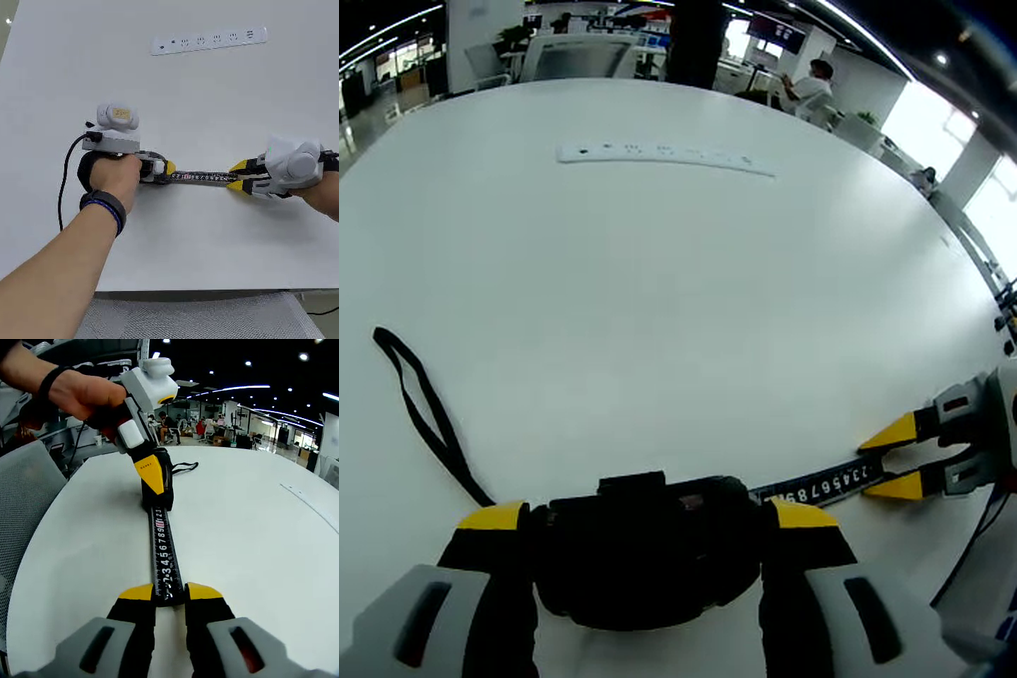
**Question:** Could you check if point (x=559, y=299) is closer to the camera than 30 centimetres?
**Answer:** Yep.

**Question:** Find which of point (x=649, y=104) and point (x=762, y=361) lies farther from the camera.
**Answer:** Point (x=649, y=104).

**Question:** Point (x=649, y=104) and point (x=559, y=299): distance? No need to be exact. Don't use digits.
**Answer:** Fifty centimetres.

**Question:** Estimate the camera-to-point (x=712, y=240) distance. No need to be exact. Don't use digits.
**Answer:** Twenty-five centimetres.

